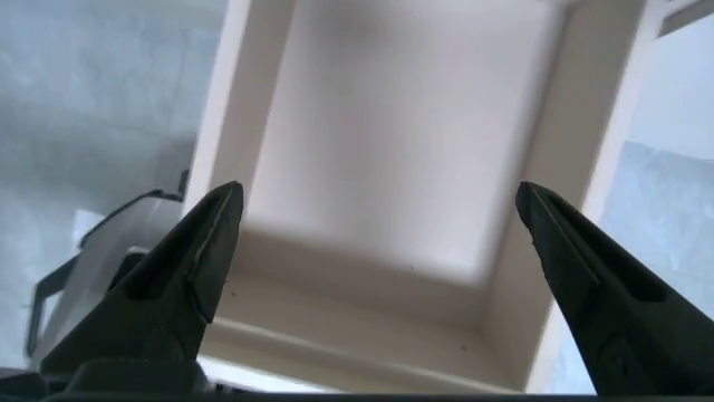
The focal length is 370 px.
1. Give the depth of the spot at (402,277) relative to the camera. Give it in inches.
Around 18.1 in.
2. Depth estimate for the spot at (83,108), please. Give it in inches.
Estimated at 32.3 in.
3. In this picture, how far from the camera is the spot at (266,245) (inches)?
It's 17.8 in away.
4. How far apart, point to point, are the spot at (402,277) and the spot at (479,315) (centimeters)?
Around 11.0 cm.
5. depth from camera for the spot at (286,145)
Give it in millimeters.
Around 441 mm.
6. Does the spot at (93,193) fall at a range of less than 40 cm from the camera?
no
